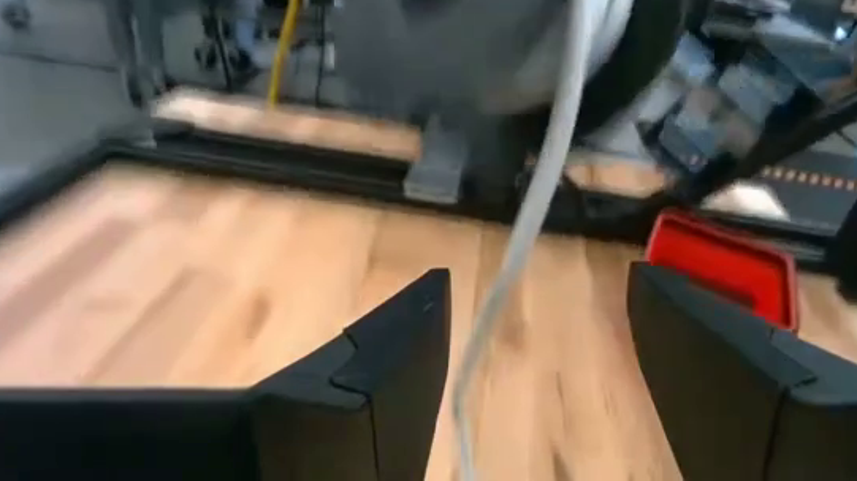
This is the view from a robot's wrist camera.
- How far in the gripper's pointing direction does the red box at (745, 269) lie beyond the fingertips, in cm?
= 29.9
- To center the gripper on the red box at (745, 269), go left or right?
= right
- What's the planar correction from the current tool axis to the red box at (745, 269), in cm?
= 20.9 to the right, then 15.1 down
